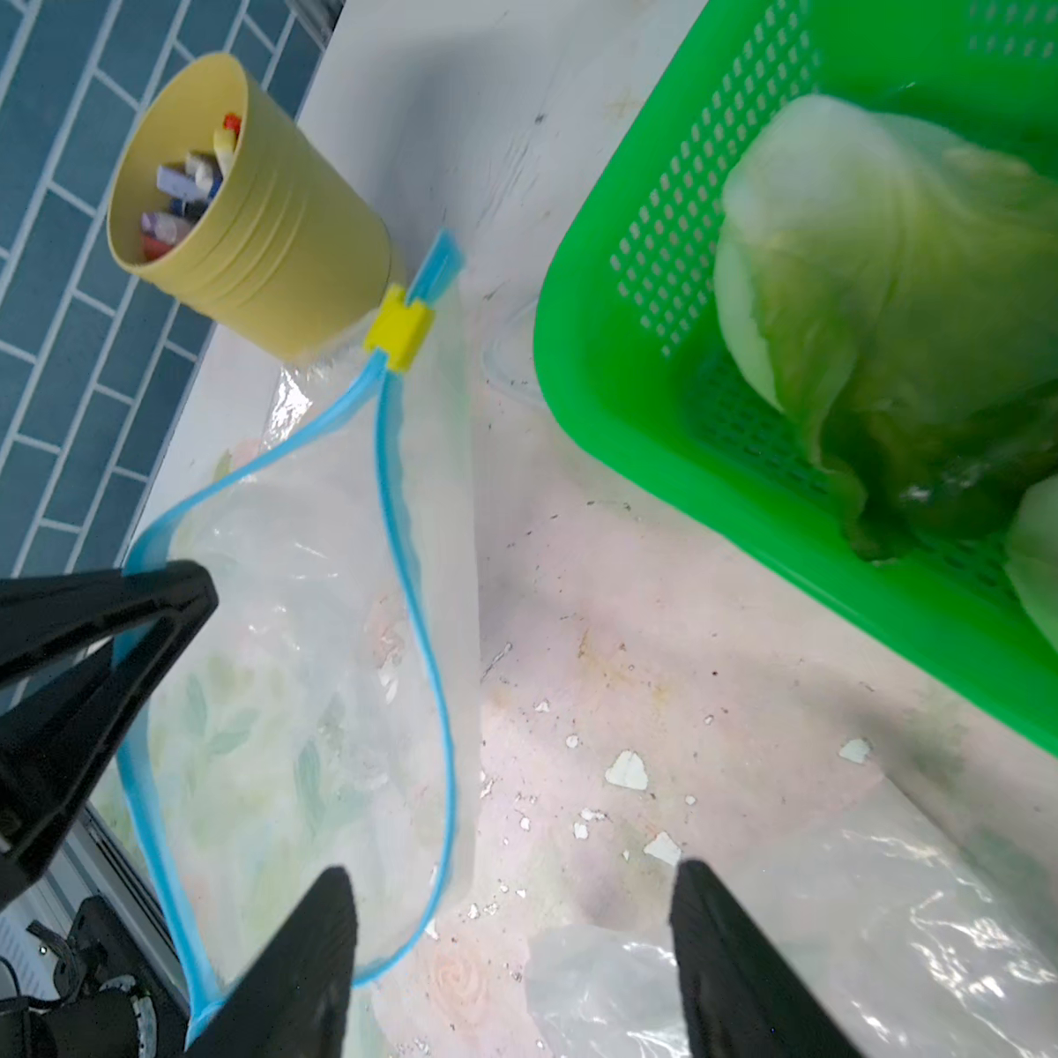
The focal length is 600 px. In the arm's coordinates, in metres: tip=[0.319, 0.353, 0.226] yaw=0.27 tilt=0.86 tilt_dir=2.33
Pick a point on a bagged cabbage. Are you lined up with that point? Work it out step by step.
Bagged cabbage: at (957, 317)
Spot straight below the gripper: (723, 783)
Offset right in the image ≈ 0.095 m
Offset up in the image ≈ 0.133 m
Image right, in the arm's axes = (cos(yaw), sin(yaw)) = (cos(0.27), sin(0.27)) = (0.964, 0.267)
Image up, in the arm's axes = (-sin(yaw), cos(yaw)) = (-0.267, 0.964)
Move = offset right × image right + offset up × image up = 0.095 × (0.964, 0.267) + 0.133 × (-0.267, 0.964) = (0.056, 0.154) m
Target = tip + move = (0.319, 0.353) + (0.056, 0.154) = (0.375, 0.507) m
Length of the move = √(0.056² + 0.154²) = 0.164 m
Lined up (within 0.02 m)? 0.164 ≥ 0.02, so no
